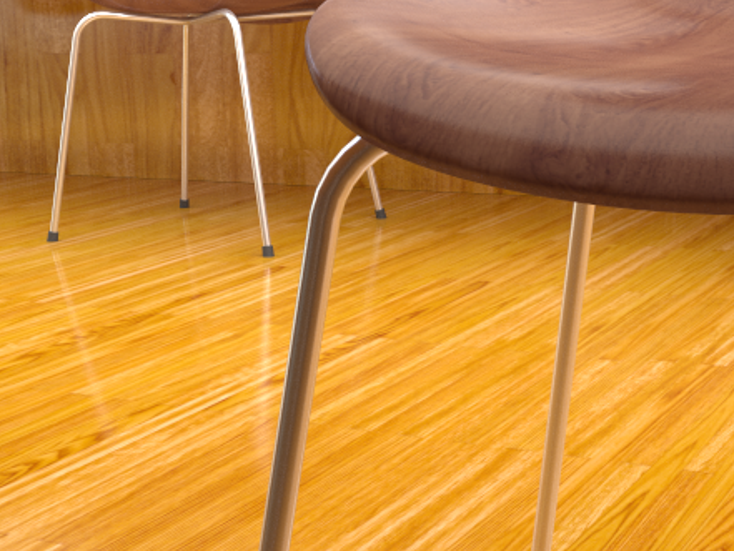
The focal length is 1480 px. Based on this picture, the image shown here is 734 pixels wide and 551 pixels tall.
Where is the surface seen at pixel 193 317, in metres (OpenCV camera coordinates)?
(-0.21, 0.05, 1.82)

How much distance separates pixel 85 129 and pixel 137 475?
79.6 inches

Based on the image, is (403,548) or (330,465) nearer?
(403,548)

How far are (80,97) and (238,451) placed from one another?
78.6 inches

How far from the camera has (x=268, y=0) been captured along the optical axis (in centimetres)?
225

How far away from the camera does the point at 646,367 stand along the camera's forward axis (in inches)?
59.8

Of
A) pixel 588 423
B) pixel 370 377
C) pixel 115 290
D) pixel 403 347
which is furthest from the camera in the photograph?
pixel 115 290

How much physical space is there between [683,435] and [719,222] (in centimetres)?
113

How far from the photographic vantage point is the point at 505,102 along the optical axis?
1.69 ft

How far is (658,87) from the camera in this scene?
1.69 ft

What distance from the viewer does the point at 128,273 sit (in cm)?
211

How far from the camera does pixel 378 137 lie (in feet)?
1.72

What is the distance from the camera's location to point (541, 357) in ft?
5.17

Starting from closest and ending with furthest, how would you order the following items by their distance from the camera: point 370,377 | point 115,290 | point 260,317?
point 370,377 → point 260,317 → point 115,290

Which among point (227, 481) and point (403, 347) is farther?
point (403, 347)

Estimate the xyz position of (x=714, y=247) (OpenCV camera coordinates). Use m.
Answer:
(0.51, -0.04, 2.15)

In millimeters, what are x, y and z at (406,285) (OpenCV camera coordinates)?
(54, 14, 1965)

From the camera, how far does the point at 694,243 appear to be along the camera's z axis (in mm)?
2185

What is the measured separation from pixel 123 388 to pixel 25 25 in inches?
73.2

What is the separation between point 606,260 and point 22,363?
0.86 meters

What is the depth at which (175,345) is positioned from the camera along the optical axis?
5.53 feet

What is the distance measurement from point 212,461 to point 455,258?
0.92 metres

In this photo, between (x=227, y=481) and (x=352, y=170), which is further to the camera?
(x=227, y=481)
